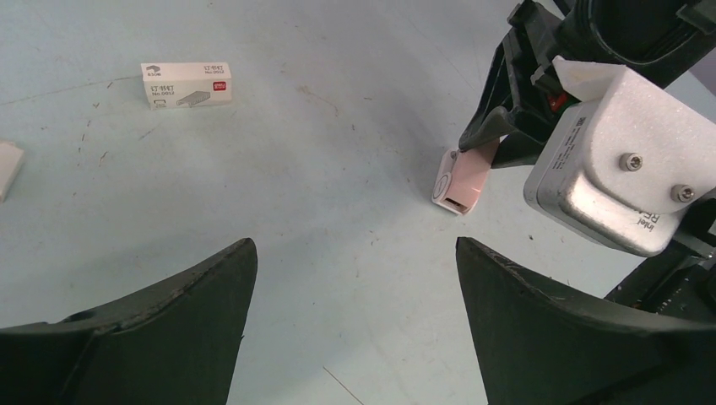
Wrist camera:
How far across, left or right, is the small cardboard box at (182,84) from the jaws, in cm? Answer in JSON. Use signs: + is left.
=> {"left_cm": 11.5}
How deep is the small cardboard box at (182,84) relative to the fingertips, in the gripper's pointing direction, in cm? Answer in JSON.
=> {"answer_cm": 13.1}
